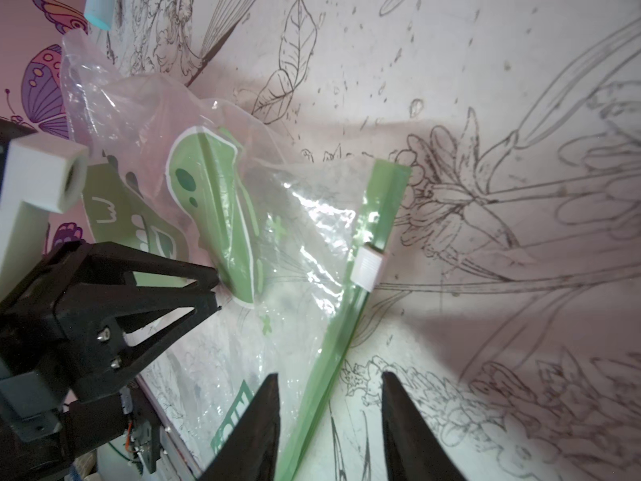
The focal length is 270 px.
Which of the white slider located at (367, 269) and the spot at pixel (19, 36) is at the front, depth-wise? white slider located at (367, 269)
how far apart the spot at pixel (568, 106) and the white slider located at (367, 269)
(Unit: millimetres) 75
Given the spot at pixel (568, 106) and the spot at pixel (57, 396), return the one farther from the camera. spot at pixel (57, 396)
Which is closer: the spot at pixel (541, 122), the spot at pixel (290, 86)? spot at pixel (541, 122)
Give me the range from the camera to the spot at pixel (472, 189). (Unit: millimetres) 94
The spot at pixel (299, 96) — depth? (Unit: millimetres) 148
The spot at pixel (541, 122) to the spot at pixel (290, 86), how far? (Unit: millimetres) 120
